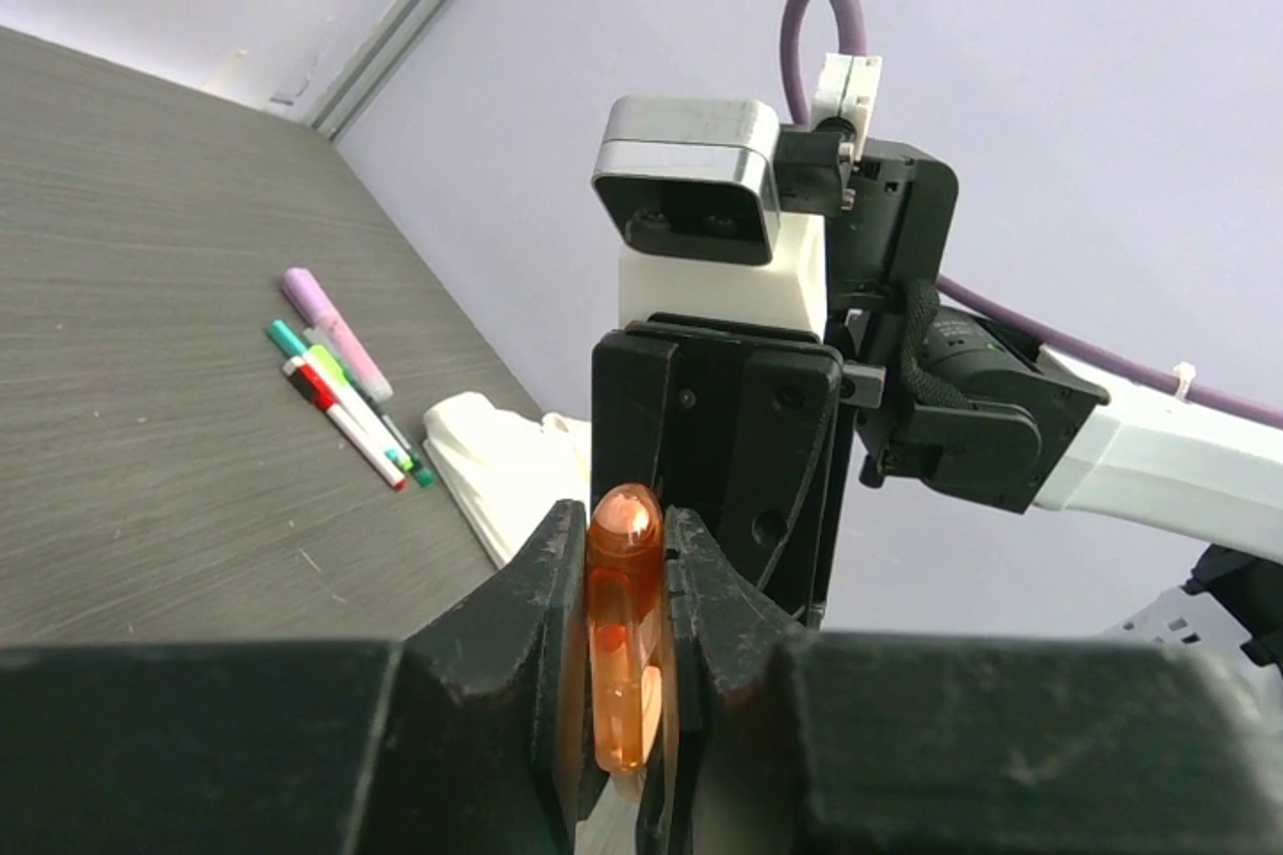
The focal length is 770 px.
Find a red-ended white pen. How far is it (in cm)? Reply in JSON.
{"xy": [300, 373], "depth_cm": 50.1}
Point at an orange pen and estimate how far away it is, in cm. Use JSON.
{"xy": [624, 535], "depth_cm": 12.6}
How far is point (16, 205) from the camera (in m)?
0.423
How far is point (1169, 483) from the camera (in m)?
0.307
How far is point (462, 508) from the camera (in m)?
0.557
